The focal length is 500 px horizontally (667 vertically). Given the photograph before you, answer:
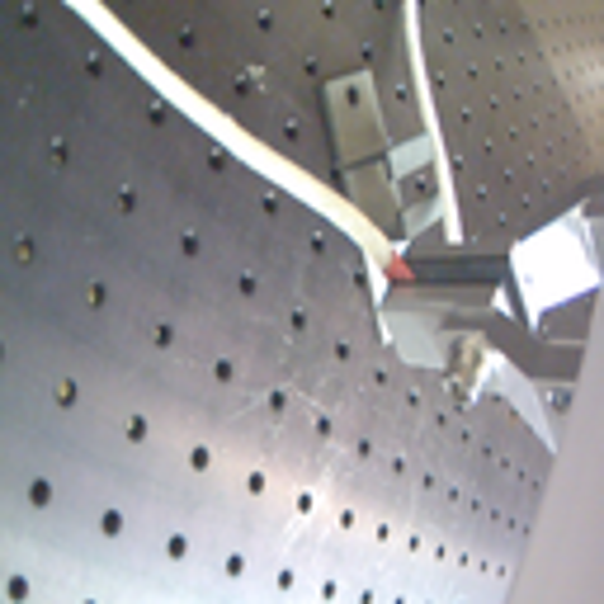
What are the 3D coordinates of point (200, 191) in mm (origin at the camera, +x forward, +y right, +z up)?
(170, -34, 30)

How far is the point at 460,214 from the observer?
0.857 ft

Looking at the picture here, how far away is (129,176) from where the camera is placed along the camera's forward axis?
0.509ft

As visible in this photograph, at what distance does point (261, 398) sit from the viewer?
0.606ft

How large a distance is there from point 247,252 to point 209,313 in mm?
23

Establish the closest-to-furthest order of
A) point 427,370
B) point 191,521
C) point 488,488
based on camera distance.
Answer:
point 191,521, point 427,370, point 488,488

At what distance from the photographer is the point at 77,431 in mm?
144

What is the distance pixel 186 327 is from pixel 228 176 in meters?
0.044

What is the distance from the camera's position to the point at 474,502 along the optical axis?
27.4cm

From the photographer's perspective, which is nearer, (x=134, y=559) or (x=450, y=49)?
(x=134, y=559)

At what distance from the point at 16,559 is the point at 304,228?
0.137 meters

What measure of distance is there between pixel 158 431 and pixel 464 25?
24.0 centimetres

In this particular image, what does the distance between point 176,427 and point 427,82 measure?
0.587ft

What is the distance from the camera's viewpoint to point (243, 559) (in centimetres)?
17.9

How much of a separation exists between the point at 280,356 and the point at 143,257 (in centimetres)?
6.0

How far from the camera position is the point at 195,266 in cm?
16.9

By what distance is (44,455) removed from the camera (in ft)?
0.452

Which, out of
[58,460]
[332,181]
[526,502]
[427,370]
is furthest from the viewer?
[526,502]

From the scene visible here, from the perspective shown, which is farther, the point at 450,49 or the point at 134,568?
the point at 450,49

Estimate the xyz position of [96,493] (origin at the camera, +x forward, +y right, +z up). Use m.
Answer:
(0.147, -0.064, -0.045)

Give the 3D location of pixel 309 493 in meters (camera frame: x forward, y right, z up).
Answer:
(0.198, 0.004, -0.057)

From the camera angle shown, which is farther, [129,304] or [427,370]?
[427,370]

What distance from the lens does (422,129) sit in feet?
0.796
